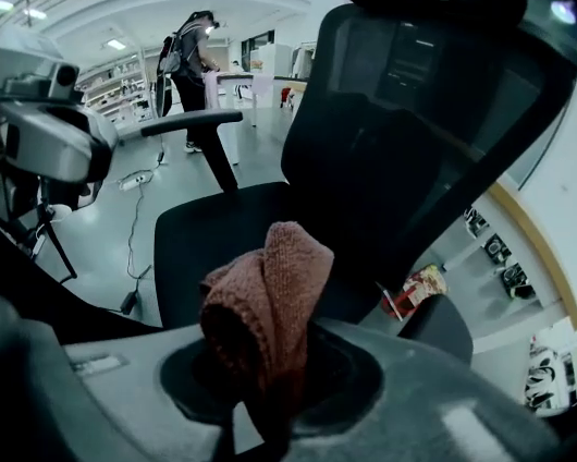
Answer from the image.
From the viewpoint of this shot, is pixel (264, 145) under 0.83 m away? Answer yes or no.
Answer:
no
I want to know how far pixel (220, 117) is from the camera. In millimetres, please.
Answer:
324 mm
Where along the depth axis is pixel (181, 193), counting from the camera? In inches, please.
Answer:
44 in
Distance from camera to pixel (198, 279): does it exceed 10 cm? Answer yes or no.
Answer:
yes
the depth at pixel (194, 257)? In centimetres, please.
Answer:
35 cm
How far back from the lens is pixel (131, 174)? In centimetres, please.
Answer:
122 cm
